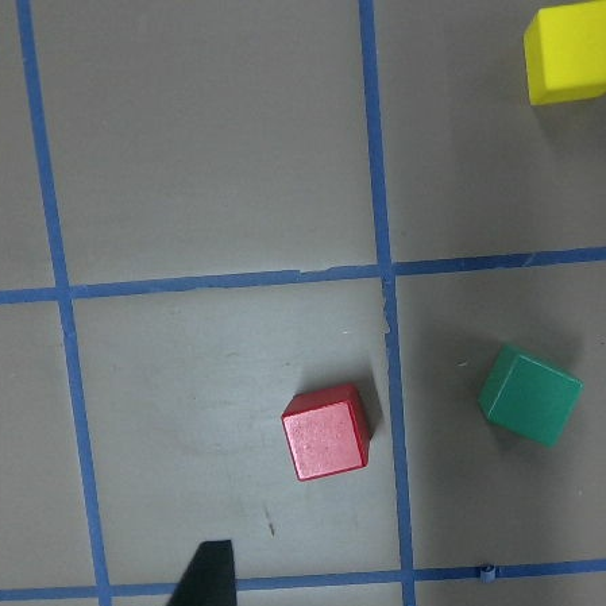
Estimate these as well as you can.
Input: i wonder if the green block at (528, 397) is wider than 40 millimetres
Return a boolean.
Output: true
Input: What width must the gripper clear to close on the red block at (324, 421)?
Output: about 56 millimetres
Input: Compute the depth of the red block at (324, 421) in camera coordinates.
Output: about 441 millimetres
Input: Checking: how far is the green block at (528, 397) from the red block at (324, 421)?
Output: about 141 millimetres
